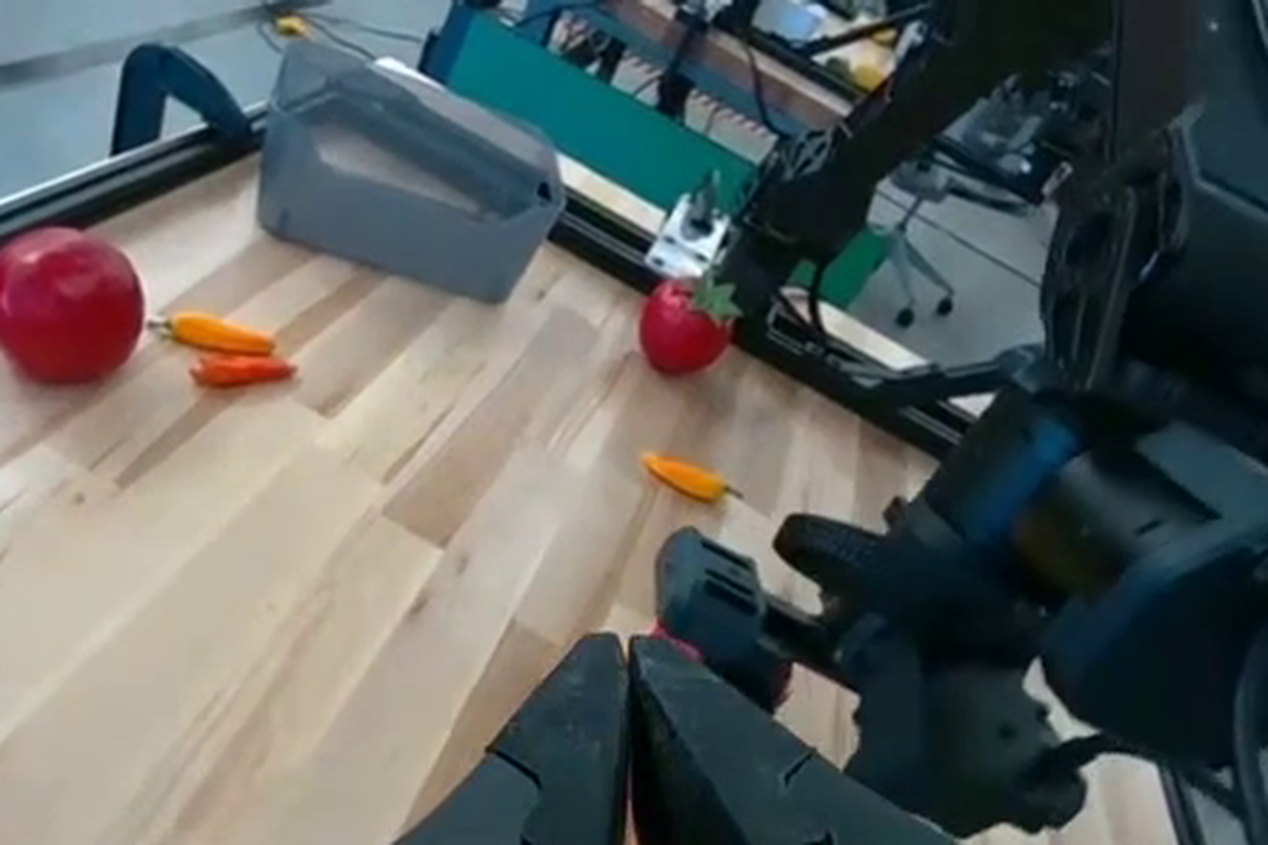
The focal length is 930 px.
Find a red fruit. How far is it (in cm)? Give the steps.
Pixel: (64, 289)
Edge pixels: (64, 229), (64, 383)
Size in pixels = 383 - 229 = 154 px
Real size: about 7.0 cm
Depth = focal length * real size / size in pixels = 930 * 7.0 / 154 = 42.3 cm
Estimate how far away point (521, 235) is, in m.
0.609
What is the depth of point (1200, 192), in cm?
25.9
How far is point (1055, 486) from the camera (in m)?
0.265
